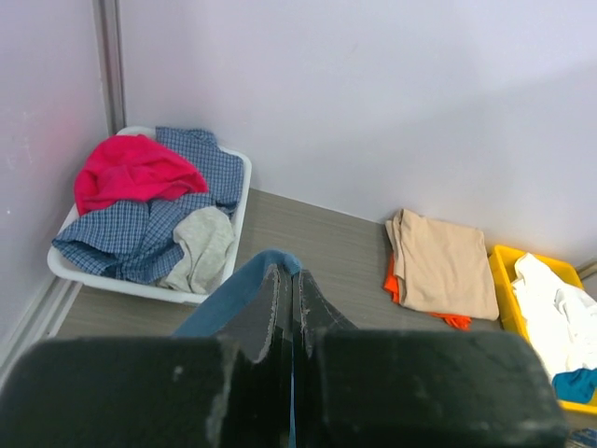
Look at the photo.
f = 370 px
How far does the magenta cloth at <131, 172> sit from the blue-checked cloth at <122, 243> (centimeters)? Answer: about 11.7 centimeters
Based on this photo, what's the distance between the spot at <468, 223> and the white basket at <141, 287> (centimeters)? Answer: about 74.1 centimeters
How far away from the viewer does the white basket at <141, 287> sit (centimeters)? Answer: about 53.1 centimeters
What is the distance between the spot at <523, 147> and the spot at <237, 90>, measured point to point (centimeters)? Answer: about 56.0 centimeters
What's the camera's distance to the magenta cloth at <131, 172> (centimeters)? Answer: about 57.9 centimeters
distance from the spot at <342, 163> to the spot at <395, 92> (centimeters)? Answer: about 18.6 centimeters
